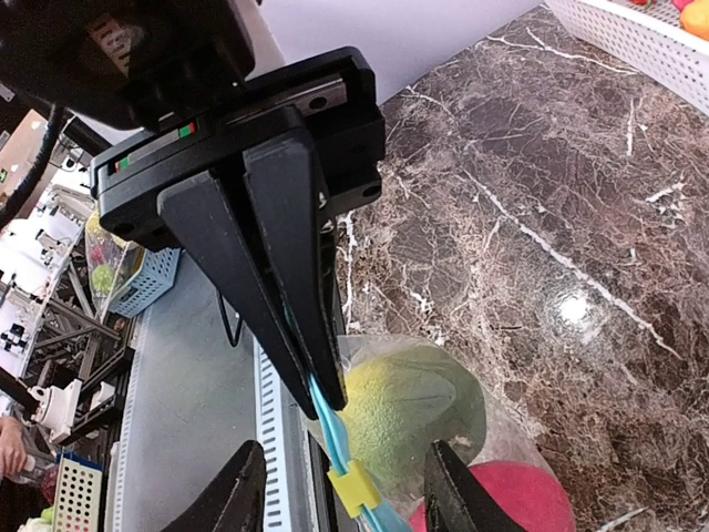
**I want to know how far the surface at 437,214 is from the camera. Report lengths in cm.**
37.8

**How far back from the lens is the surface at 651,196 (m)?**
0.234

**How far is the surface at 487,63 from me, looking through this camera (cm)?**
46.2

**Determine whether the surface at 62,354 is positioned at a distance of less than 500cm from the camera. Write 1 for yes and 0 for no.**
1

